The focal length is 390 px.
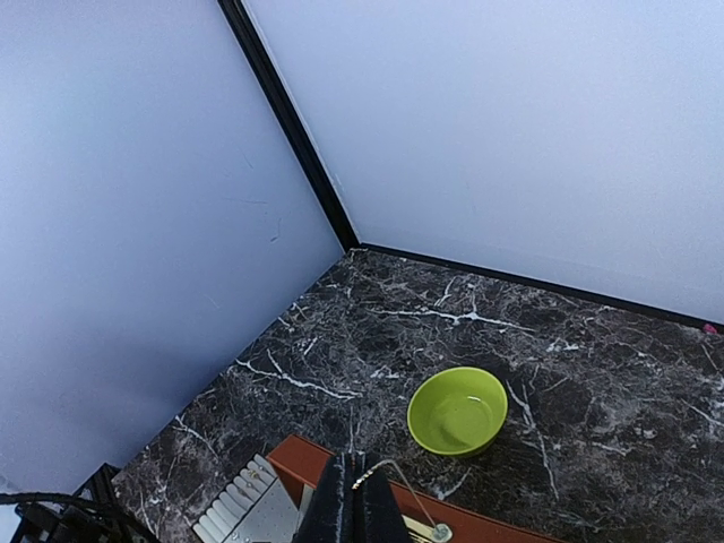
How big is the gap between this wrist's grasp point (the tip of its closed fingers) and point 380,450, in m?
0.39

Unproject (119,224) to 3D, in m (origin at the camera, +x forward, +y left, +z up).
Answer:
(0.569, 0.390, 0.081)

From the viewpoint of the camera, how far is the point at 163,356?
0.66m

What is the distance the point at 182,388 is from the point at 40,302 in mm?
325

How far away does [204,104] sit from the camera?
625 millimetres

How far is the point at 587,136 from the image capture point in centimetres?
38.0

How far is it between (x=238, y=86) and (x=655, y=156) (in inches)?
27.00

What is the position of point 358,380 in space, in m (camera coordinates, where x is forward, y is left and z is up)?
(0.553, -0.009, -0.158)

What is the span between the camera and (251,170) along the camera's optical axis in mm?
719

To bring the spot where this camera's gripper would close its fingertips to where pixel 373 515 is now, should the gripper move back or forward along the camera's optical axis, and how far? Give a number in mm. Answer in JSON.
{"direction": "back", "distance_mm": 29}

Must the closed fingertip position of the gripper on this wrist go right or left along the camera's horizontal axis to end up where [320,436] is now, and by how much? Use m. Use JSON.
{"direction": "left", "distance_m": 0.043}

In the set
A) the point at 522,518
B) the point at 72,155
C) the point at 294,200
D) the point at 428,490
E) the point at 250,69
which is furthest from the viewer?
the point at 294,200

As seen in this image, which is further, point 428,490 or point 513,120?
point 513,120

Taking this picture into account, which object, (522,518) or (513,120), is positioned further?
(513,120)

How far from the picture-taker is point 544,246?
530 millimetres

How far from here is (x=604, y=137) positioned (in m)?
0.37

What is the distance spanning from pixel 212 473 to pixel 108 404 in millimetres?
265

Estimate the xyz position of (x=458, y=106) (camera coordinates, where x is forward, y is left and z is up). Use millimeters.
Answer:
(485, -147, 227)

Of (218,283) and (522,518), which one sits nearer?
(522,518)

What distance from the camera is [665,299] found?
0.41 meters

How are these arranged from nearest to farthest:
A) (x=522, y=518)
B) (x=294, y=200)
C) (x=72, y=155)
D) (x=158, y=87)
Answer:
(x=522, y=518), (x=72, y=155), (x=158, y=87), (x=294, y=200)

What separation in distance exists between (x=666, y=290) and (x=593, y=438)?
9.32 inches

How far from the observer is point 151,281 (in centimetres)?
62.6

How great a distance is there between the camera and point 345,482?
0.08 meters

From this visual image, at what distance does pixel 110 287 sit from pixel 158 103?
0.33 metres

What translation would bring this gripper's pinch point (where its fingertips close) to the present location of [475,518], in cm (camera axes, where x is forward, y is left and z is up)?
(7.1, -6.3, -7.4)

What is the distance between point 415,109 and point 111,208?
51.4cm
